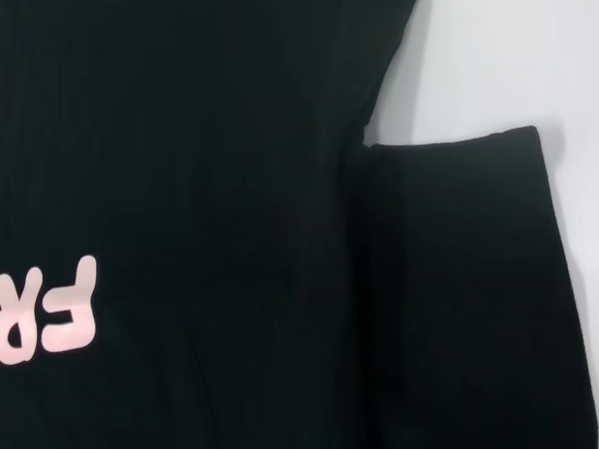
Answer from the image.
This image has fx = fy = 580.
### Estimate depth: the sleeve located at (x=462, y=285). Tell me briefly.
Roughly 22.2 cm from the viewpoint.

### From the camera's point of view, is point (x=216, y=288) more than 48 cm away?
nope

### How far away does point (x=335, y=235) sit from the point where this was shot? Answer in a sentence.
That's 24.7 cm.

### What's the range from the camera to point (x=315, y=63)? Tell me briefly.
Estimated at 27.7 cm.

